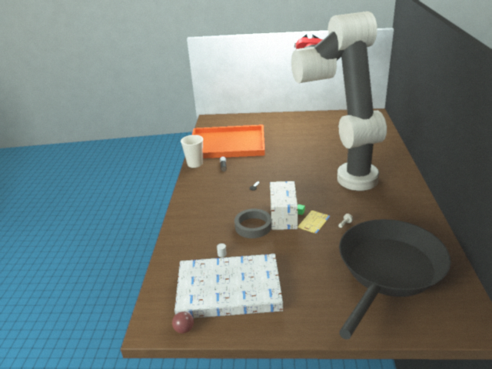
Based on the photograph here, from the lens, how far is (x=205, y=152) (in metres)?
1.52

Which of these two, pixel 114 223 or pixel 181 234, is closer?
pixel 181 234

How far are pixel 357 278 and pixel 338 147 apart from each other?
0.66 metres

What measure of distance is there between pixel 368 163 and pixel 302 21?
7.371 feet

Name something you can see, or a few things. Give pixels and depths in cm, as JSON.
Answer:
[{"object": "book", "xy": [228, 286], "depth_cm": 97.7}, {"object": "cup", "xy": [193, 150], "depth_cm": 143.6}]

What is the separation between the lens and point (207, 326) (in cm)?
91.8

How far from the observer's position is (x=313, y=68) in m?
1.21

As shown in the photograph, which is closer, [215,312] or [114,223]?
[215,312]

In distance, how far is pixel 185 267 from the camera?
40.81 inches

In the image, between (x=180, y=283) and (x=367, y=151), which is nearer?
(x=180, y=283)

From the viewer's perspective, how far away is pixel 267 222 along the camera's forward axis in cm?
116.3

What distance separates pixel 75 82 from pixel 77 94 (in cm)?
9.0

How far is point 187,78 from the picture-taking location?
339.3 centimetres

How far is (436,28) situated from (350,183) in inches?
18.73

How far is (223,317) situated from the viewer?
3.066 ft

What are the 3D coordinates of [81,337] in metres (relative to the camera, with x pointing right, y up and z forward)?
(-0.707, -0.657, 1.926)

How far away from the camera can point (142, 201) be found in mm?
2803

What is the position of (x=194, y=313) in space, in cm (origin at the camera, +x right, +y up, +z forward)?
(-10.6, -26.7, 93.2)
